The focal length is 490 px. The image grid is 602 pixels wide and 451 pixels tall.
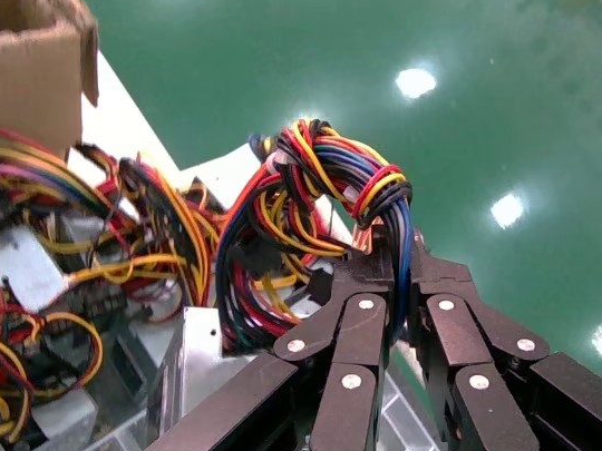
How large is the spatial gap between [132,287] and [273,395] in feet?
0.96

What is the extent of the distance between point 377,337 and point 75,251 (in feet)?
1.02

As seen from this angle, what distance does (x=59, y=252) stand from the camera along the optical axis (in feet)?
1.19

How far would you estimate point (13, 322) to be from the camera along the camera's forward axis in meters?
0.31

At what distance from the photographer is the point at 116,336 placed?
0.36 metres

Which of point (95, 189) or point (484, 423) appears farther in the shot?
point (95, 189)

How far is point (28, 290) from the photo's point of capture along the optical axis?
336 mm

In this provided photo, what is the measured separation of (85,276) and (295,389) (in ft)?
0.89

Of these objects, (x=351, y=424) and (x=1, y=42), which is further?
(x=1, y=42)

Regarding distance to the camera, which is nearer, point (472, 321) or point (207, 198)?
point (472, 321)

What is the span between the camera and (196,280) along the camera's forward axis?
343 mm

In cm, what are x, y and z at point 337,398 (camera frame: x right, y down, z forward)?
(0.7, 3.1, 8.5)

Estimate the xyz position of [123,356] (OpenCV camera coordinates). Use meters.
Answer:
(-0.127, 0.096, 0.369)

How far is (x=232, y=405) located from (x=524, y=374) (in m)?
0.06

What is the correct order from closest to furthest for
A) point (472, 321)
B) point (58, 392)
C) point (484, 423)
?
point (484, 423)
point (472, 321)
point (58, 392)

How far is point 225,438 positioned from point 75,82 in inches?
16.89

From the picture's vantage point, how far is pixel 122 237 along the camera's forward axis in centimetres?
36.1

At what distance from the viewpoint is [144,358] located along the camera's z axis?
36.2 cm

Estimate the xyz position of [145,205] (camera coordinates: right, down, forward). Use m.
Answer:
(-0.108, -0.014, 0.359)

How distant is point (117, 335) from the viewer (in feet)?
1.18

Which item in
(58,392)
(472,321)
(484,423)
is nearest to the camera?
(484,423)

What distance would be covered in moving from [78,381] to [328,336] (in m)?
0.26

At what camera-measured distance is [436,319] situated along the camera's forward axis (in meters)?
0.11
